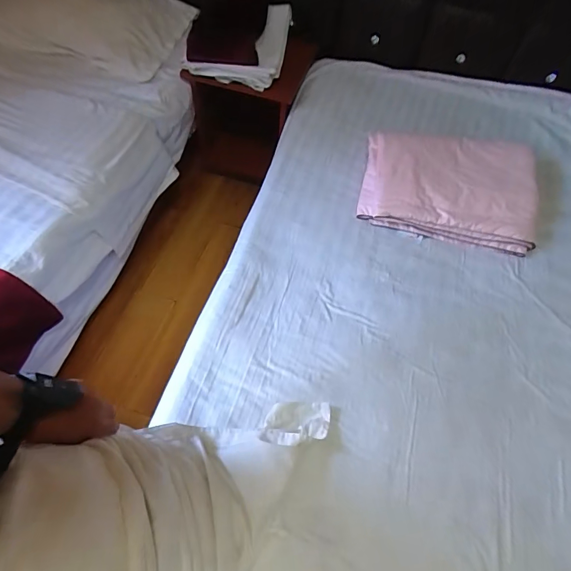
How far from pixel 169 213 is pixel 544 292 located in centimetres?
137.1

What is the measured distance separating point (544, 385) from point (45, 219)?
4.348 feet

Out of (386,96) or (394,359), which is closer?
(394,359)

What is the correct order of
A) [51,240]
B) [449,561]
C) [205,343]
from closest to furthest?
[449,561], [205,343], [51,240]

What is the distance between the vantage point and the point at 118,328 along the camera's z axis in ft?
4.39

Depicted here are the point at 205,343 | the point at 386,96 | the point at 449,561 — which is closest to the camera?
the point at 449,561

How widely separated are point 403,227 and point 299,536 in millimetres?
814

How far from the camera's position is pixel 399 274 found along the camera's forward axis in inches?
43.01

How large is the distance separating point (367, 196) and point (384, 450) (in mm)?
695

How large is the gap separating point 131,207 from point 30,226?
1.033 ft

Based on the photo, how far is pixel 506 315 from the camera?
41.34 inches

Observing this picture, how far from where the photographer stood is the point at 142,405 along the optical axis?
4.268ft

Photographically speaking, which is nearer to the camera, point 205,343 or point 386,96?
point 205,343

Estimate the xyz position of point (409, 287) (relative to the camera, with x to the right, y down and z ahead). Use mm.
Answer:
(336, 5, 1076)

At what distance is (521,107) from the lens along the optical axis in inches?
59.14

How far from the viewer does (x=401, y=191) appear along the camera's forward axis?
114.1 cm

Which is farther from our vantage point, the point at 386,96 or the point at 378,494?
the point at 386,96

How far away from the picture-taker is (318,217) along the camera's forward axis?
1.17m

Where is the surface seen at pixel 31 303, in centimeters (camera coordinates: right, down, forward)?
(-66.2, 4.6, 103.3)

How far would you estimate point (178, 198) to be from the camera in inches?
67.21

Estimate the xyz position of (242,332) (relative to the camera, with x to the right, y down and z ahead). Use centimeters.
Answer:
(-10.6, 11.6, 98.5)

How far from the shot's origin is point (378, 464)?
824 mm

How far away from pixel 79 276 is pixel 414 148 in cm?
105.8
